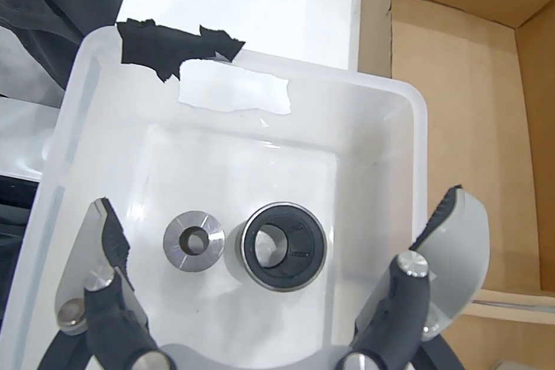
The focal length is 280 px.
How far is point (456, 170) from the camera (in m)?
0.266
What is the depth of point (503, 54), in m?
0.309
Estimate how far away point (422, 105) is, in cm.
16.3
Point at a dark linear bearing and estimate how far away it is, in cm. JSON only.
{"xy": [303, 260], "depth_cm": 17.7}
